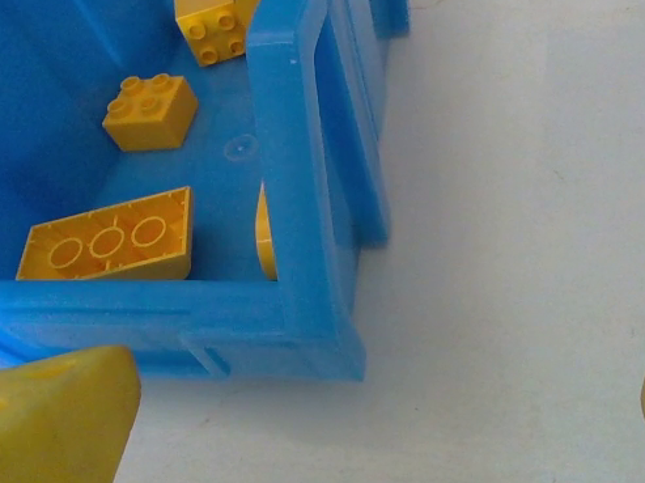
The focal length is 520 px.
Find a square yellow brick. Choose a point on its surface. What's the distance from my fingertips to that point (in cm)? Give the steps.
Where the fingertips would meet: at (392, 373), depth ~ 9.4 cm
Square yellow brick: at (211, 26), depth ~ 27.1 cm
Forward = object depth - fingertip depth = 27.1 - 9.4 = 17.7 cm
Right of the fingertips ~ -9.3 cm
Down from the fingertips ~ -12.0 cm
Total distance = sqrt(forward**2 + right**2 + down**2) = sqrt(17.7**2 + (-9.3)**2 + (-12.0)**2) = 23.3 cm
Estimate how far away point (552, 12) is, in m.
0.28
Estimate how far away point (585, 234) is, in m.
0.19
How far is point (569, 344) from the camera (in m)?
0.16
